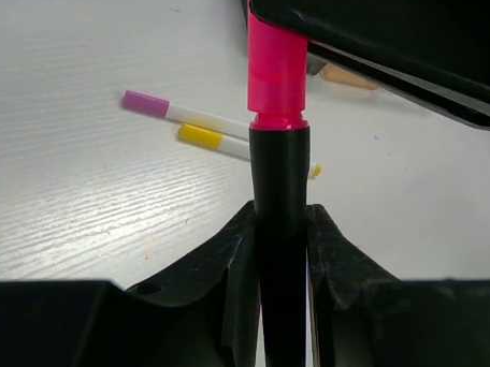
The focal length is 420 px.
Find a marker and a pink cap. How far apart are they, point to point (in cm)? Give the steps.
Marker: pixel (144, 104), depth ~ 30.2 cm
Pink cap: pixel (278, 52), depth ~ 10.8 cm
Gap across the image ~ 10.8 cm
Depth gap = 30.2 - 10.8 = 19.4 cm
Distance = sqrt(gap across the image**2 + depth gap**2) = sqrt(10.8**2 + 19.4**2) = 22.2 cm
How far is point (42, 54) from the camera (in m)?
0.284
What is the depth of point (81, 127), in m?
0.275
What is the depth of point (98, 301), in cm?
3.3
